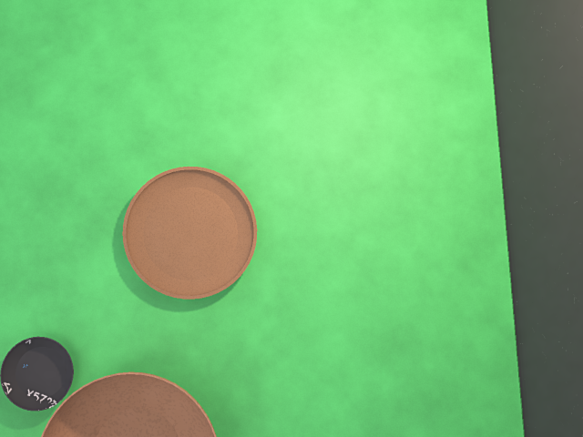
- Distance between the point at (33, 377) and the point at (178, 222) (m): 0.221 m
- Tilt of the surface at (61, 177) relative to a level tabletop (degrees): 0 deg
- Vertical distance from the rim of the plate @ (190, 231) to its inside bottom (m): 0.012 m
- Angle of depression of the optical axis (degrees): 79 deg
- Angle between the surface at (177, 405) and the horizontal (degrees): 42 deg
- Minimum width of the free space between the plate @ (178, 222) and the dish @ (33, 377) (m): 0.104 m
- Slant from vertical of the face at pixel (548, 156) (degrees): 0 deg
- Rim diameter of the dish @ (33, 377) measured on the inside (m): 0.072 m
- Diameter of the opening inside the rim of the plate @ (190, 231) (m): 0.136 m
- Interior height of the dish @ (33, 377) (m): 0.015 m
